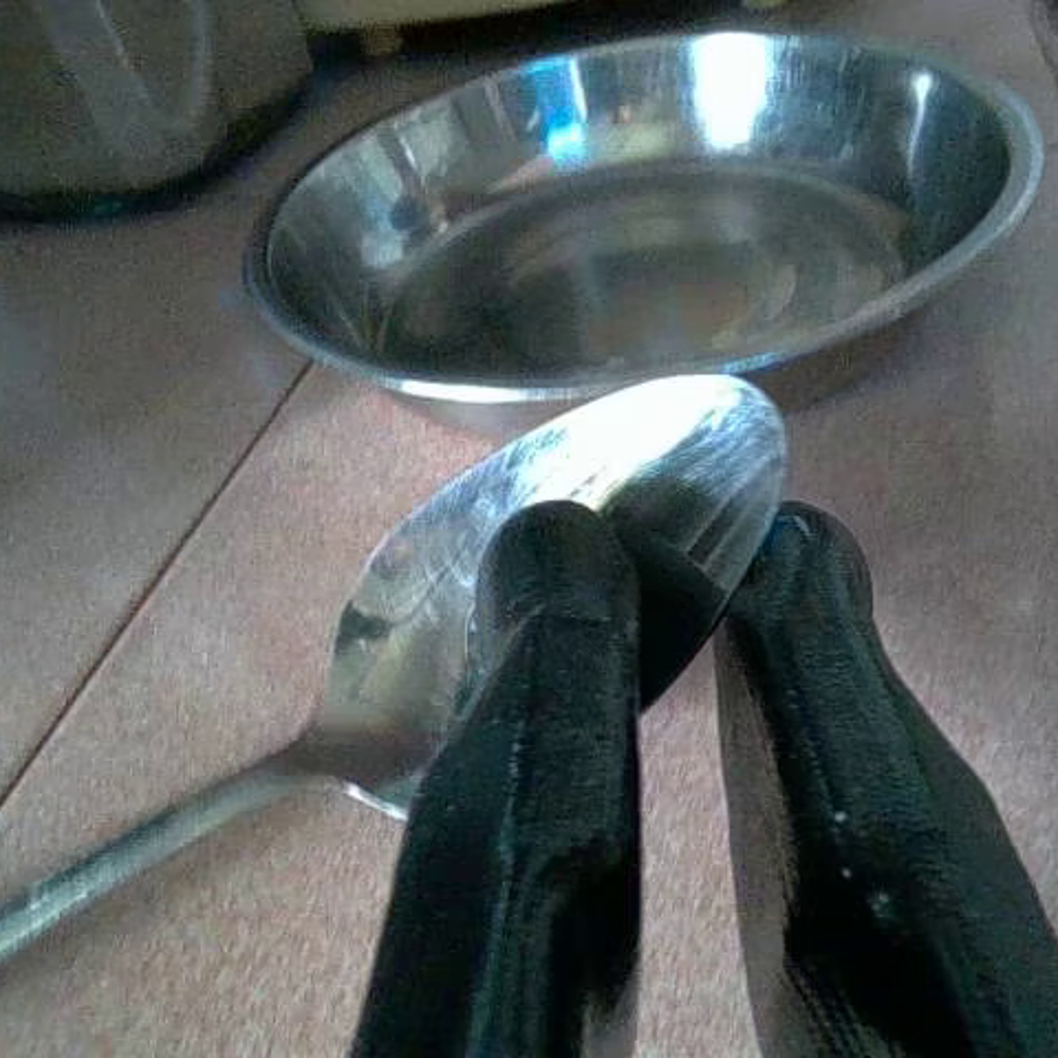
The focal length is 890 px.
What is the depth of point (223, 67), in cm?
27.8
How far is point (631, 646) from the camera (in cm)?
7.5
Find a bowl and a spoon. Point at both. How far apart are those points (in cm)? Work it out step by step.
Bowl: at (589, 221), depth ≈ 23.3 cm
Spoon: at (677, 457), depth ≈ 11.0 cm
Offset across the image ≈ 7.4 cm
Depth offset = 23.3 − 11.0 = 12.3 cm
Distance = √(offset across the image² + depth offset²) = √(7.4² + 12.3²) = 14.4 cm
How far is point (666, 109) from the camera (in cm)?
23.5
